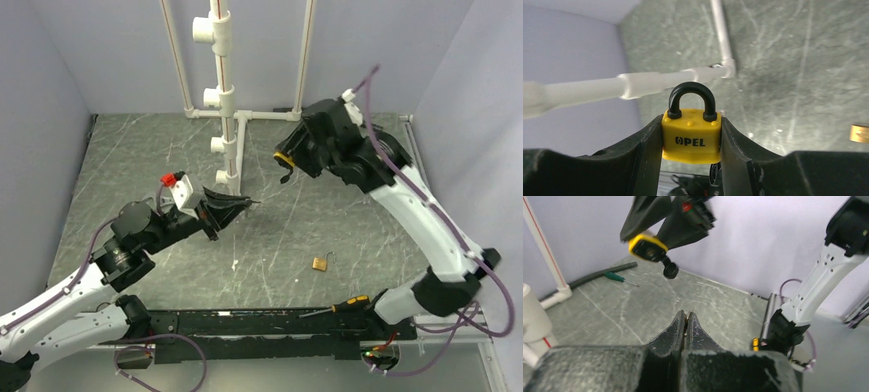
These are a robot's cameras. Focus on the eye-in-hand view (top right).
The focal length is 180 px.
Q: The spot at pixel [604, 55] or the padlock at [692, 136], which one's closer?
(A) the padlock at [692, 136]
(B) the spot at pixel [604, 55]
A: (A) the padlock at [692, 136]
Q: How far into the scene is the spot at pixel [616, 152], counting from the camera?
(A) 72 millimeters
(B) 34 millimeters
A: (A) 72 millimeters
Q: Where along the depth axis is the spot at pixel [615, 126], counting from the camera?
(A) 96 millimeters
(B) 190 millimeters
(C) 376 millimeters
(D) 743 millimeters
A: (D) 743 millimeters
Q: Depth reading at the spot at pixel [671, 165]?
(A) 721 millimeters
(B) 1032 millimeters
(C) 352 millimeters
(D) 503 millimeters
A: (A) 721 millimeters
